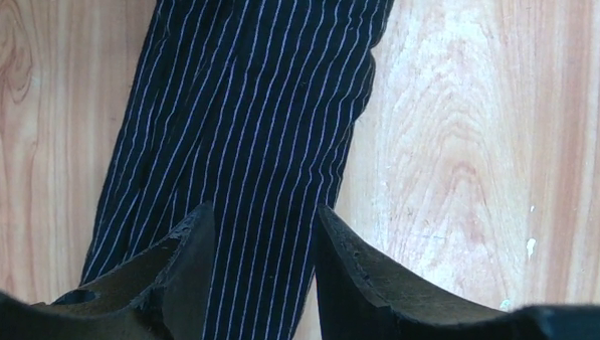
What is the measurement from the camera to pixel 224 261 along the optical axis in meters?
0.175

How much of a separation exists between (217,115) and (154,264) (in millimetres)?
87

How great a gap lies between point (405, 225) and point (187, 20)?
0.400 feet

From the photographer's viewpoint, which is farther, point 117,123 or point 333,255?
point 117,123

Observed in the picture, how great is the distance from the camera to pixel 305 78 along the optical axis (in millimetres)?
167

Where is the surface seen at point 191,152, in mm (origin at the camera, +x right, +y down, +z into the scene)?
(-43, -7, 169)

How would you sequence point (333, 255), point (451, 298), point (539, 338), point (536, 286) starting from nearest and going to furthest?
point (539, 338), point (451, 298), point (333, 255), point (536, 286)

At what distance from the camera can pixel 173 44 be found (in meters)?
0.170

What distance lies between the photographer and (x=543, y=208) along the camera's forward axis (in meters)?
0.184

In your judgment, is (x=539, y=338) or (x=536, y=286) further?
(x=536, y=286)

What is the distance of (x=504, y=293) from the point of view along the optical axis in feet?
0.616

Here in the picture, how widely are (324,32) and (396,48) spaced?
0.034 metres

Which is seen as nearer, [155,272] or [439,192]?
[155,272]

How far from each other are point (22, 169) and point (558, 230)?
0.757ft

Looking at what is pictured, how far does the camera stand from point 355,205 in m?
0.185

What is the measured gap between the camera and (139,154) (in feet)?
0.572

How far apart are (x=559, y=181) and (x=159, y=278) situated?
16.7cm

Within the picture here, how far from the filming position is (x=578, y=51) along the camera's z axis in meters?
0.179

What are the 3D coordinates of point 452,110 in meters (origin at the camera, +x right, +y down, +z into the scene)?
(0.062, -0.024, 0.181)

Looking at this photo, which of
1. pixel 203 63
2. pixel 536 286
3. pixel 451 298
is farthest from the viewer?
pixel 536 286

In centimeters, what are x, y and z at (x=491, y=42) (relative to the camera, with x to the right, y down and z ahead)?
(7.7, -5.1, 17.9)

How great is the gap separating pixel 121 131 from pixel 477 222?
0.155 m

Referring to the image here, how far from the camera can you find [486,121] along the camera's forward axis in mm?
181
